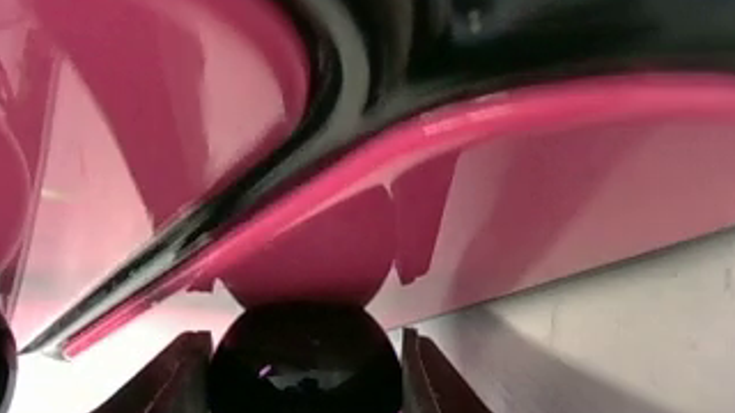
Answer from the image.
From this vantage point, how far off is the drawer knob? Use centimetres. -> 13.0 centimeters
